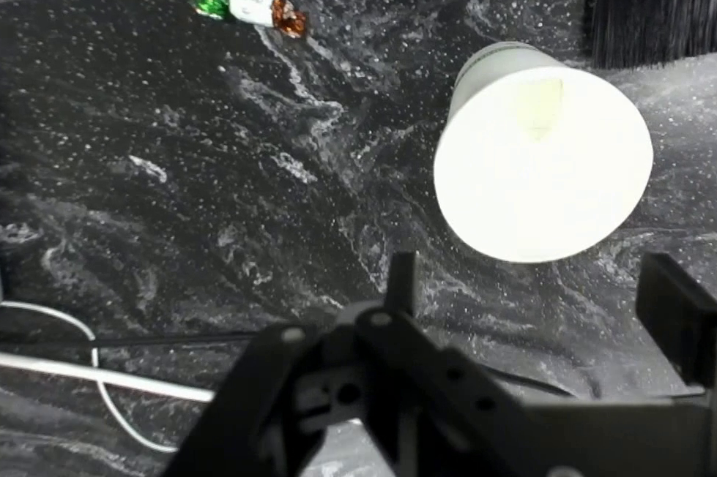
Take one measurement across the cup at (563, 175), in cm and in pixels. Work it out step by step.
Physical size ≈ 7.9 cm
Edge pixels: (446, 122), (634, 208)
Size in the image = √((634 − 446)² + (208 − 122)²) = 207 px
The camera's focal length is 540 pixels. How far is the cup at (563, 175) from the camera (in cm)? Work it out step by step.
Depth = focal length × physical size / size in the image = 540 × 7.9 / 207 = 20.6 cm
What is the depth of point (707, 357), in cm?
12.8
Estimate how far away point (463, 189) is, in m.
0.208
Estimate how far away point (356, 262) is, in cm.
36.5
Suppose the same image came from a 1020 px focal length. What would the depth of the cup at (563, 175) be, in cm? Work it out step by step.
Depth = focal length × physical size / size in the image = 1020 × 7.9 / 207 = 38.9 cm
